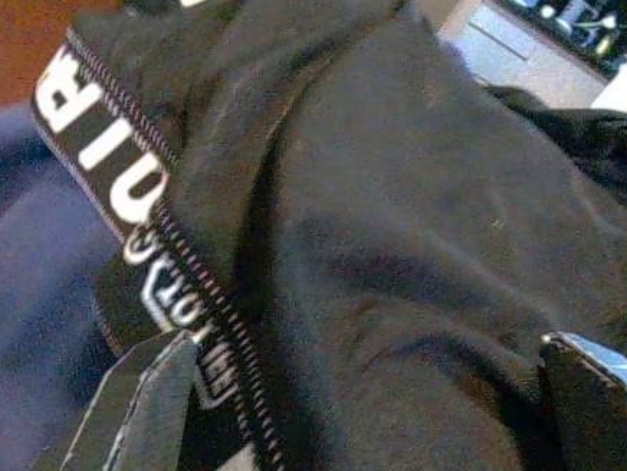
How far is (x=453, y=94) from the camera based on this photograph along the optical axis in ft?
0.548

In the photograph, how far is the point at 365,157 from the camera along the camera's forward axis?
13.0cm

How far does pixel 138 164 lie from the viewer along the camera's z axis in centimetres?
15.6

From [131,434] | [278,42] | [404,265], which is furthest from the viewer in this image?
[278,42]

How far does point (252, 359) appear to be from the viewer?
0.327 feet

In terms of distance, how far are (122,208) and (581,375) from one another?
0.115 m

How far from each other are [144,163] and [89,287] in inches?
1.53

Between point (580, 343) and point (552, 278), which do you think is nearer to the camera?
point (580, 343)

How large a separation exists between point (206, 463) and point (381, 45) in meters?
0.117

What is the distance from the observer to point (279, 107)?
0.435 ft

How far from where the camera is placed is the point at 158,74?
16.8 centimetres

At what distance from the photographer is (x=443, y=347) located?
10.3cm

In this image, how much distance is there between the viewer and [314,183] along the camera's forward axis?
11.6cm

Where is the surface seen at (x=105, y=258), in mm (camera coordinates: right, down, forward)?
(-49, 6, 138)

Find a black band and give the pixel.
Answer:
(138,239)

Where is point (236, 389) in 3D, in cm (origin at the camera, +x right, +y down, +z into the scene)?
(-1.2, 2.5, 9.3)

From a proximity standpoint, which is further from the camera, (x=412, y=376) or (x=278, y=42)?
(x=278, y=42)
